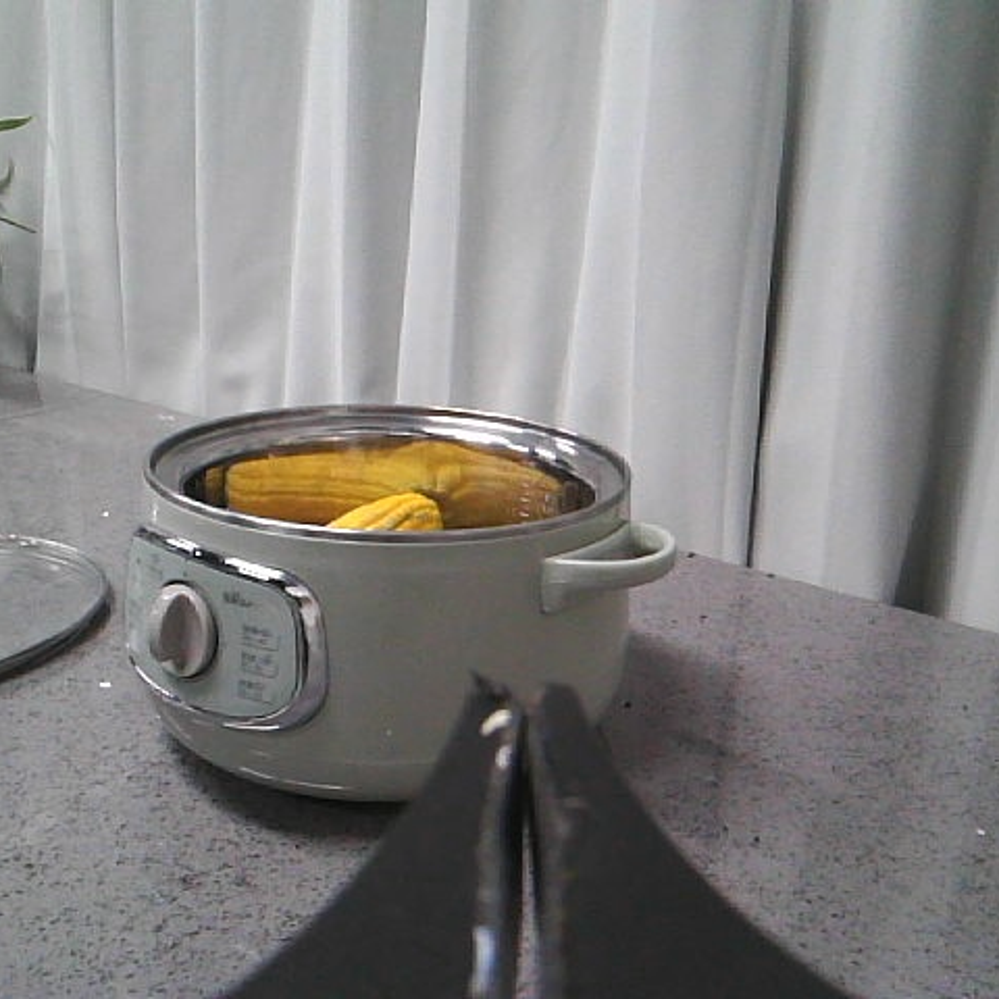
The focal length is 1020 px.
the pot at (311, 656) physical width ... 229 millimeters
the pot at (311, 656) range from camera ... 408 millimeters
